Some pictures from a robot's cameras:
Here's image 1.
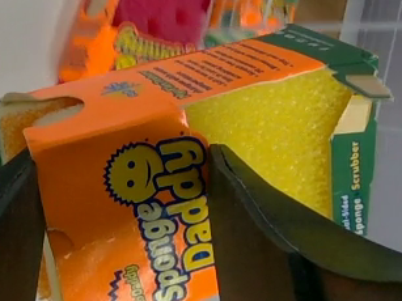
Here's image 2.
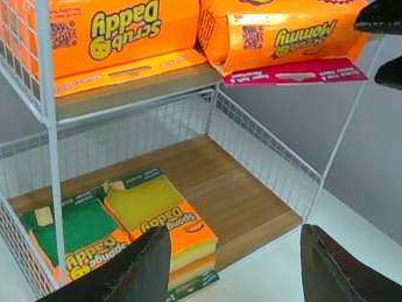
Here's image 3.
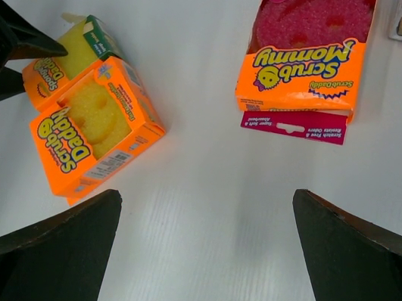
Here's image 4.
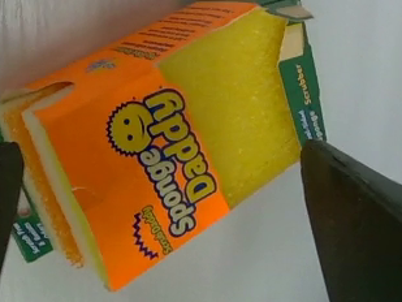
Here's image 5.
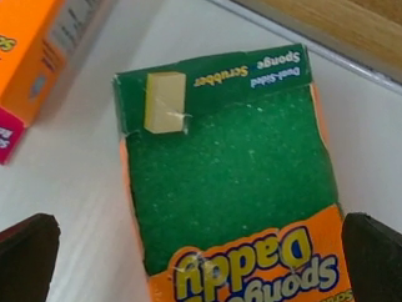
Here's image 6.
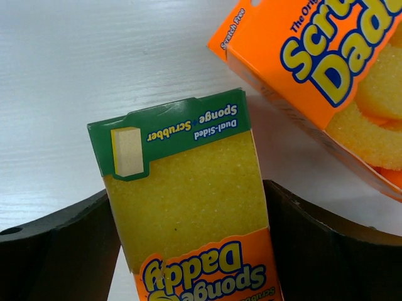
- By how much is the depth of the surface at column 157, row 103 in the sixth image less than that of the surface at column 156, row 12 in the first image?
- 223 mm
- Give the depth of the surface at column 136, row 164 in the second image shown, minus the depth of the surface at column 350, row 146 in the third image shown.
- 309 mm
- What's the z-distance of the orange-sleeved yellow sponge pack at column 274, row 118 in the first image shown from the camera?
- 167 mm
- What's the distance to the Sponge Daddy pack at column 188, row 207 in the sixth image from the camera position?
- 108 mm
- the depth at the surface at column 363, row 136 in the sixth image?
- 125 mm
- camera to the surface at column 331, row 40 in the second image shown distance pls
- 299 mm
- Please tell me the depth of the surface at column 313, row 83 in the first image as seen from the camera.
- 169 mm
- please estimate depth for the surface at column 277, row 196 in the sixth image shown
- 122 mm
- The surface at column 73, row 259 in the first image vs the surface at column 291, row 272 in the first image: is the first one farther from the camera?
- yes
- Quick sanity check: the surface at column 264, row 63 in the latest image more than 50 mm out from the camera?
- yes
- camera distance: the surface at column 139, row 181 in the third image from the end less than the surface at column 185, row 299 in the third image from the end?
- yes
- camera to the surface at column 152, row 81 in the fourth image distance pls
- 166 mm
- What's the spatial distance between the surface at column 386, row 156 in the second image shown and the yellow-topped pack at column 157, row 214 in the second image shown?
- 308 mm
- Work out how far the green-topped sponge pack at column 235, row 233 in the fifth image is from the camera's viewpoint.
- 163 mm
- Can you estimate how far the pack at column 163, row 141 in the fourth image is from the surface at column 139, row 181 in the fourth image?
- 16 mm
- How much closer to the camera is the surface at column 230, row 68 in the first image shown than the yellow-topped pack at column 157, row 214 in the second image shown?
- 271 mm
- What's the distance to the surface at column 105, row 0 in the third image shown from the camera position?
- 431 mm
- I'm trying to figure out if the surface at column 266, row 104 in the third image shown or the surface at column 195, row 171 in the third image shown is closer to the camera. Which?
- the surface at column 266, row 104 in the third image shown
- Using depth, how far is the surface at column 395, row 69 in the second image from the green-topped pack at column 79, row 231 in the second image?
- 292 mm
